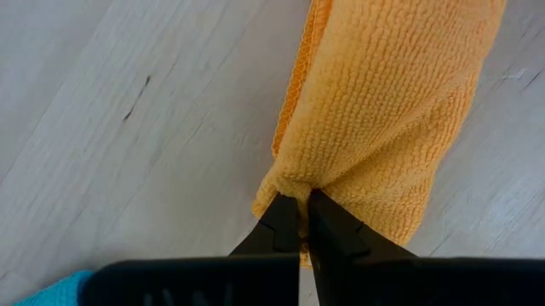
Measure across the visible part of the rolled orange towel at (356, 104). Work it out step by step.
Actual size ≈ 6.5 cm
Edges: (289, 85), (456, 134)
Apparent size = sqrt((456 - 289)^2 + (134 - 85)^2) = 174 px
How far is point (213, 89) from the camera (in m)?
0.106
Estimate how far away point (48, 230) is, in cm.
11.4
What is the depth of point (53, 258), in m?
0.117
